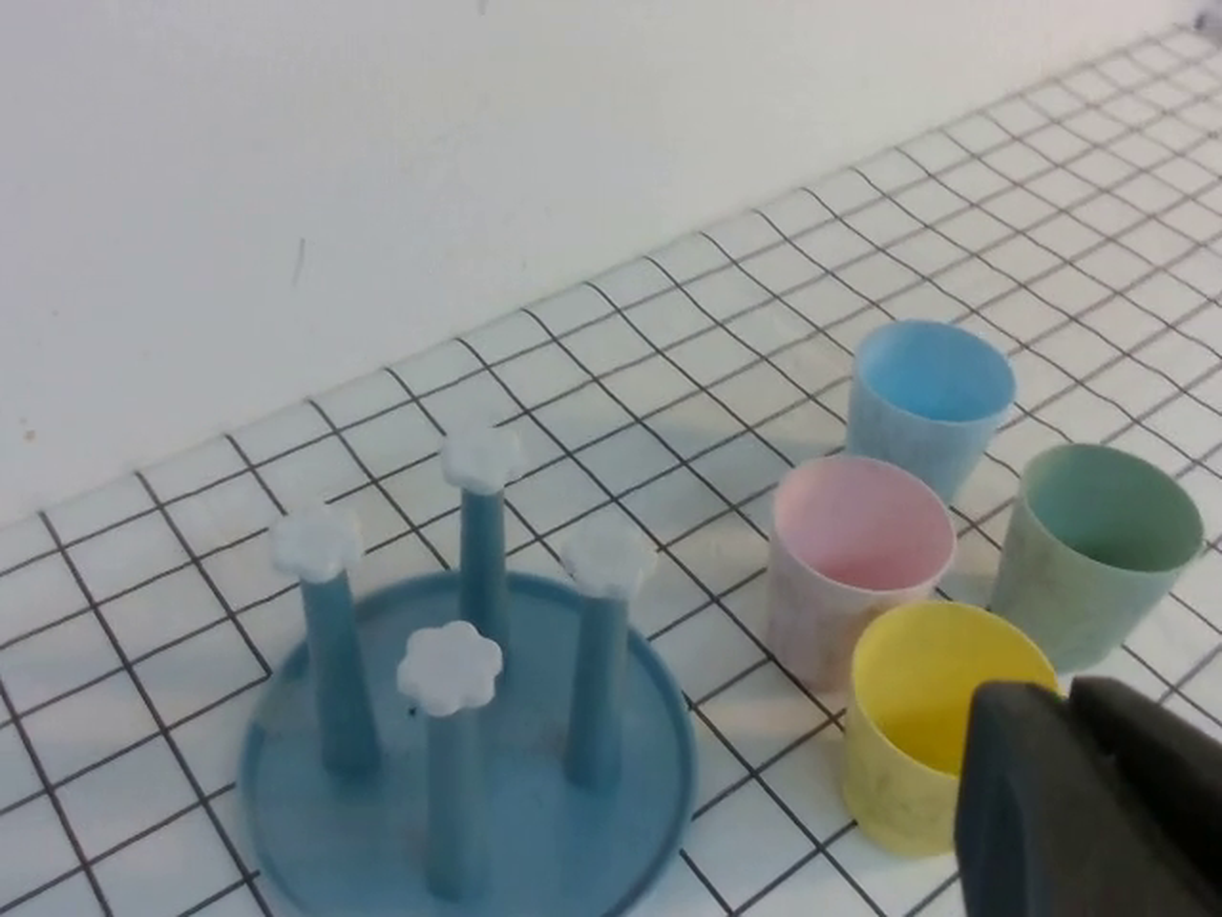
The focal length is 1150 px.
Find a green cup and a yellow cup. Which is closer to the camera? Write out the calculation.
Green cup: at (1104, 533), depth ≈ 54.0 cm
Yellow cup: at (927, 654), depth ≈ 46.6 cm
Compare the depths: 46.6 < 54.0
Closer to the camera: yellow cup
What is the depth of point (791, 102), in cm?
77.6
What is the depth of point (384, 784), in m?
0.484
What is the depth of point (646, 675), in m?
0.532
